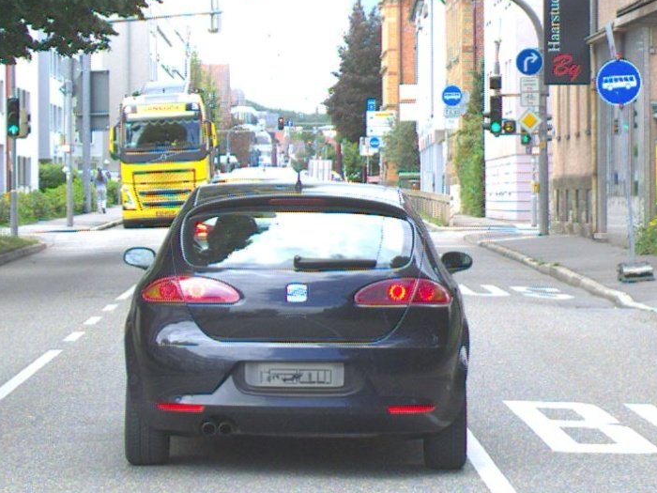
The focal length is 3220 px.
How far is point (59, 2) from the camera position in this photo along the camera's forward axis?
6170cm

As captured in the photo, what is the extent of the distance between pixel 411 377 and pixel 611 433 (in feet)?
11.4

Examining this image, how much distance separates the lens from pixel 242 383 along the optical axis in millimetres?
15203

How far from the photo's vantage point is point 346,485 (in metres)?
15.2

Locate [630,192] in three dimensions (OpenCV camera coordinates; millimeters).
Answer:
(5733, -1026, 61145)

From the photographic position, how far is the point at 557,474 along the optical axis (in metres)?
16.0

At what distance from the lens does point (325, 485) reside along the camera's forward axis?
49.6 ft

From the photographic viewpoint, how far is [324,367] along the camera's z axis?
1521 cm

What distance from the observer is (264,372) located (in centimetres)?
1526

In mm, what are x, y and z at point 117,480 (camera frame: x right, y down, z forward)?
(-1017, 1118, 15517)

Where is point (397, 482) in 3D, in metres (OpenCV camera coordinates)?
(0.33, 1.13, 15.50)

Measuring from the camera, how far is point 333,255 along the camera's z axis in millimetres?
15863

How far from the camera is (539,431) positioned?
18728 mm
